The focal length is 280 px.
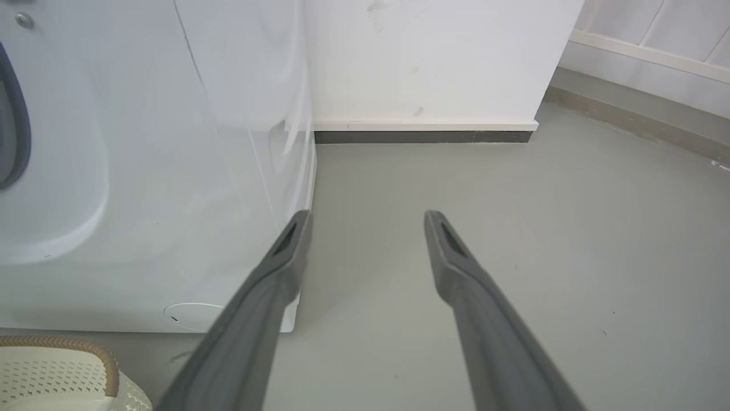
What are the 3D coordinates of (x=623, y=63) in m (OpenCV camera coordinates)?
(1.085, -0.579, 1.116)

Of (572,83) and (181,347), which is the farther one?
(572,83)

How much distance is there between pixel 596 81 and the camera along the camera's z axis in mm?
1197

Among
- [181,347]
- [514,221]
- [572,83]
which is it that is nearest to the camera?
[181,347]

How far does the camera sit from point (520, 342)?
6.2 centimetres

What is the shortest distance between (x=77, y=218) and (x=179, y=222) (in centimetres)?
11.9

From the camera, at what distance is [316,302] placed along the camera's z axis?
521 mm

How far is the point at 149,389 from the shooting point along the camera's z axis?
15.91 inches

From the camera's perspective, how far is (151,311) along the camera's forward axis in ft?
1.260

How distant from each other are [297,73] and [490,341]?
0.576 m

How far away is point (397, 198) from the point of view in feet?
2.379

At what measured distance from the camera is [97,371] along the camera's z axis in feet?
1.084

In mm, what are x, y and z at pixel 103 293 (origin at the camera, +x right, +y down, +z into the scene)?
(-329, 115, 343)

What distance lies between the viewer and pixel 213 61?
0.189 m

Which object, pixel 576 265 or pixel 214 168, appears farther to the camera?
pixel 576 265

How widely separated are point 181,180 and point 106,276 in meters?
0.207

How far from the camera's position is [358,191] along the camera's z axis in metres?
0.745

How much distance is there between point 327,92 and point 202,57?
2.149 feet

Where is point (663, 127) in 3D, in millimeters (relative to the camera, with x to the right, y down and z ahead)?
(1077, -269, 952)

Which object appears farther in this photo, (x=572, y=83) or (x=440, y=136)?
(x=572, y=83)

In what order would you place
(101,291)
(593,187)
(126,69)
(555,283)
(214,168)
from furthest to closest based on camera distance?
(593,187)
(555,283)
(101,291)
(214,168)
(126,69)

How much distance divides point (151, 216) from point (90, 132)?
0.079m

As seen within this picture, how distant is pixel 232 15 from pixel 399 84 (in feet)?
2.019
